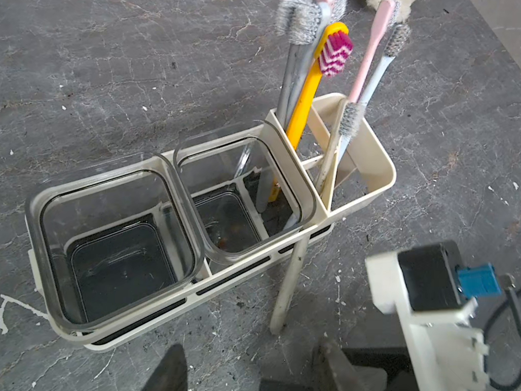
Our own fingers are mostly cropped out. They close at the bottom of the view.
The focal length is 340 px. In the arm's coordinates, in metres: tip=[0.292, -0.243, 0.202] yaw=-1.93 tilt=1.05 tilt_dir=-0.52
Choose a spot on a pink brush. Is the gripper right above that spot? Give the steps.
Pink brush: pixel (386, 12)
Where the gripper would land: (181, 386)
Gap right in the image ≈ 0.090 m
Gap up in the image ≈ 0.190 m
Image right, in the arm's axes = (cos(yaw), sin(yaw)) = (cos(-1.93), sin(-1.93)) = (-0.352, -0.936)
Image up, in the arm's axes = (-sin(yaw), cos(yaw)) = (0.936, -0.352)
Move = gap right · image right + gap up · image up = 0.090 · (-0.352, -0.936) + 0.190 · (0.936, -0.352) = (0.146, -0.151) m
New position = tip + move = (0.292, -0.243) + (0.146, -0.151) = (0.438, -0.394) m
Distance to move = √(0.146² + (-0.151)²) = 0.210 m
Lined up (within 0.02 m)? 0.210 ≥ 0.02, so no
